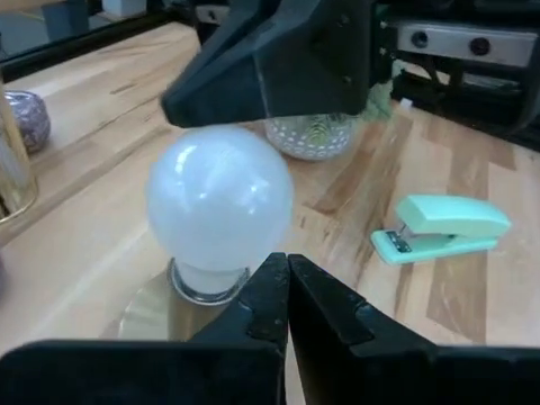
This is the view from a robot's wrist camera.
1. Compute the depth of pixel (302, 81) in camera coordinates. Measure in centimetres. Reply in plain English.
Seen from the camera, pixel (302, 81) lies at a depth of 14.6 centimetres.
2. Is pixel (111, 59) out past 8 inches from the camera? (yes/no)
Yes.
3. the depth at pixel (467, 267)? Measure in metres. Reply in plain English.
The distance between the lens and pixel (467, 267) is 0.316 metres.
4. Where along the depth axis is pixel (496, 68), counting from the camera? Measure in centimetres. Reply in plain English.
The depth of pixel (496, 68) is 13.9 centimetres.
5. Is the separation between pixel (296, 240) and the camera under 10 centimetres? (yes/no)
No.
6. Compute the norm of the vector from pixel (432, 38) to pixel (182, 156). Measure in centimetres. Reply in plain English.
The estimated distance from pixel (182, 156) to pixel (432, 38) is 10.2 centimetres.
